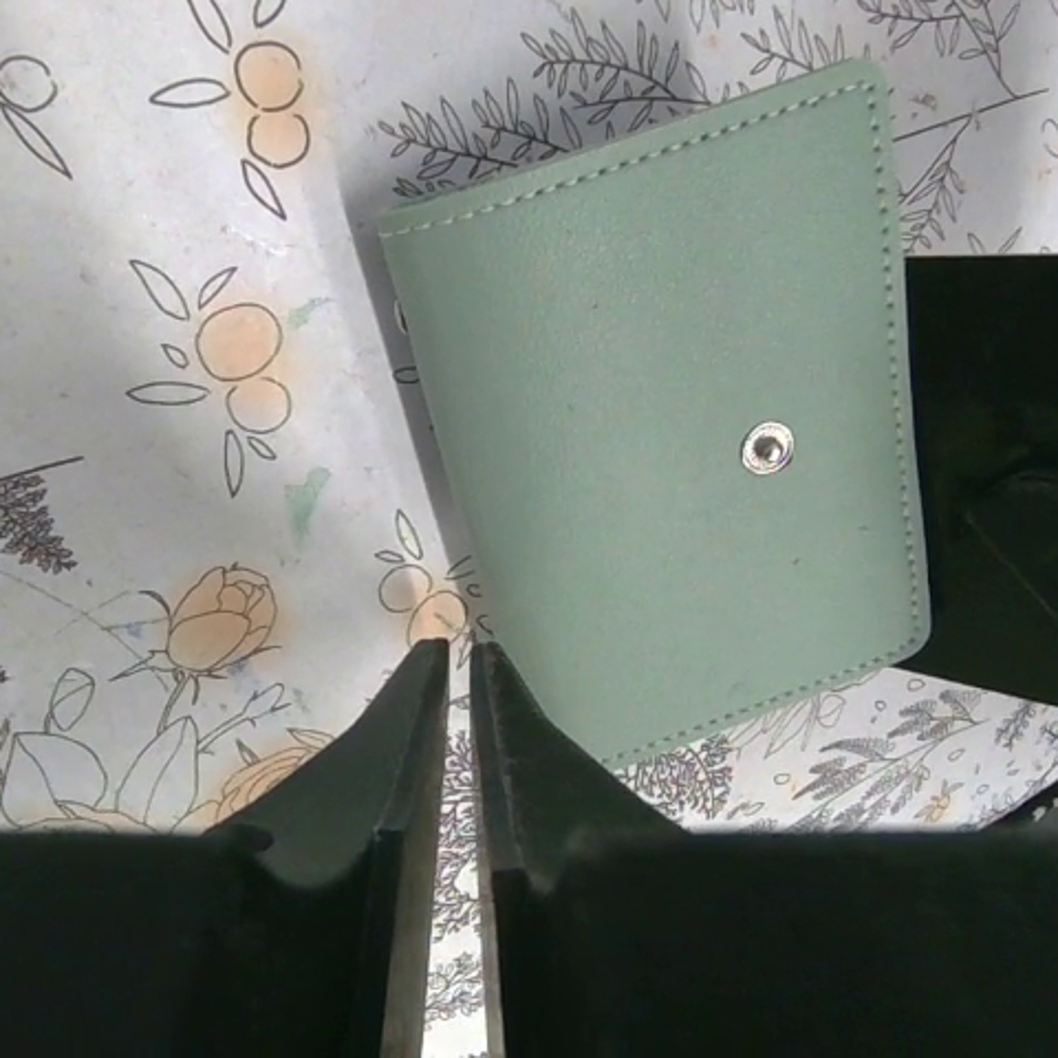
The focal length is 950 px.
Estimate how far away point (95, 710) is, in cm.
14.6
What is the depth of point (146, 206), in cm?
12.8
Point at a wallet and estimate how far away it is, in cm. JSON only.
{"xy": [646, 287], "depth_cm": 13.6}
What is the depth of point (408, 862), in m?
0.076
